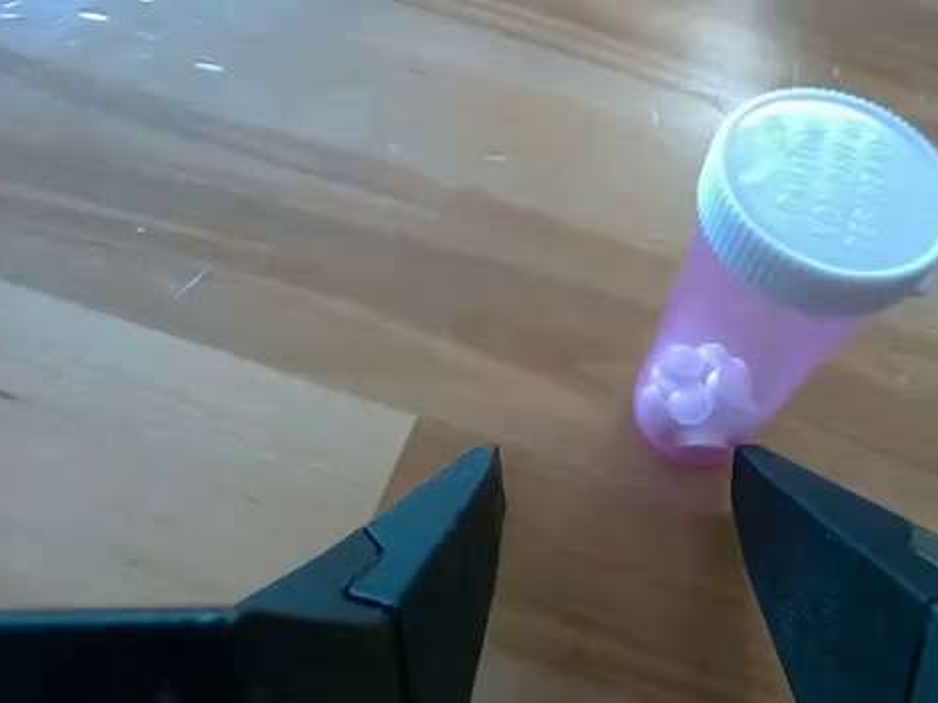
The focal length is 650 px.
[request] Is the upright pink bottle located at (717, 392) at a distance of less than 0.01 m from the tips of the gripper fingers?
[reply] nope
